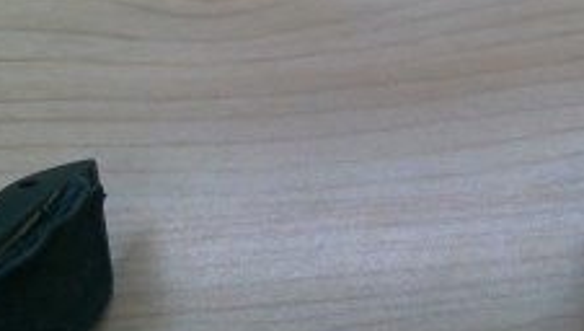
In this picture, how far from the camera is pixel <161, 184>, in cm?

14.3 centimetres.

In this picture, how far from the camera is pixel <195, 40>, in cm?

16.3 centimetres.

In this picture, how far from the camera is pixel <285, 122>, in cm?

14.8 centimetres.

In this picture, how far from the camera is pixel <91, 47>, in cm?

16.4 centimetres.

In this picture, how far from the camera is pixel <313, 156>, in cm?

14.3 centimetres.

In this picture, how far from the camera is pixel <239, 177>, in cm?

14.3 centimetres.

